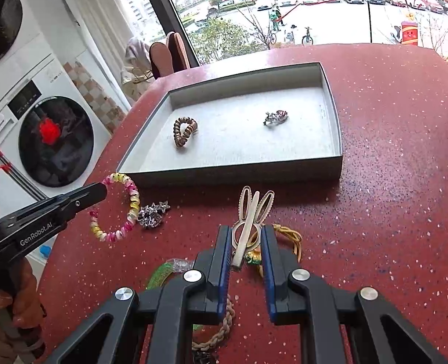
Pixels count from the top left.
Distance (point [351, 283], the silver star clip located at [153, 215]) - 224 millimeters
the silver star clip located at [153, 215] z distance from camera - 265 millimeters
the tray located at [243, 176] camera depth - 236 millimeters
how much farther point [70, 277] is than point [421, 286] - 145 millimeters
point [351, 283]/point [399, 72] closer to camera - point [351, 283]
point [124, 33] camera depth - 983 millimeters
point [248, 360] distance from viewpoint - 140 millimeters
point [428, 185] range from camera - 160 millimeters
